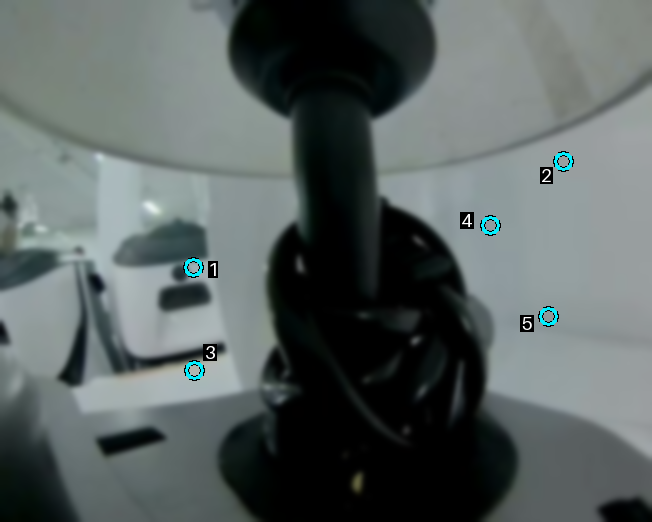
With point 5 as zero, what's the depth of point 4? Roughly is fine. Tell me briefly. 48 millimetres, approximately.
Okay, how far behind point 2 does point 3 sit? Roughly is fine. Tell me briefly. Something like 262 millimetres.
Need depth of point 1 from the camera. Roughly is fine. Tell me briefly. Looks like 719 millimetres.
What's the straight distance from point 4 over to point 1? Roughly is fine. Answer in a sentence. My estimate is 805 millimetres.
